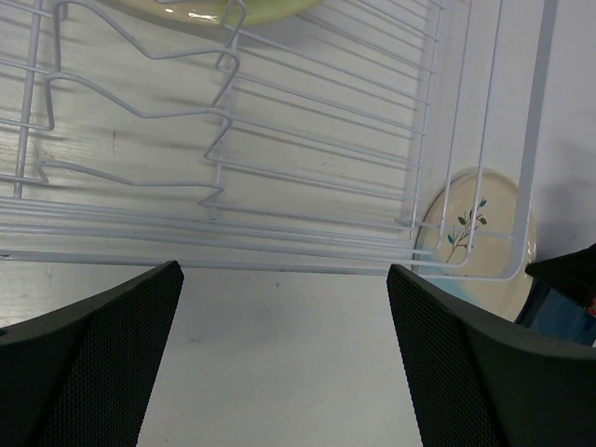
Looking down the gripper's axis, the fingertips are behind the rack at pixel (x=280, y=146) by 154 mm.
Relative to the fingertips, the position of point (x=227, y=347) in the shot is lower.
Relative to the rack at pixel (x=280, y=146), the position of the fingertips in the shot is lower.
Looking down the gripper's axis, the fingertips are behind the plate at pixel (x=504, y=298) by 141 mm.
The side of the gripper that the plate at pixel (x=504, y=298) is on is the right.
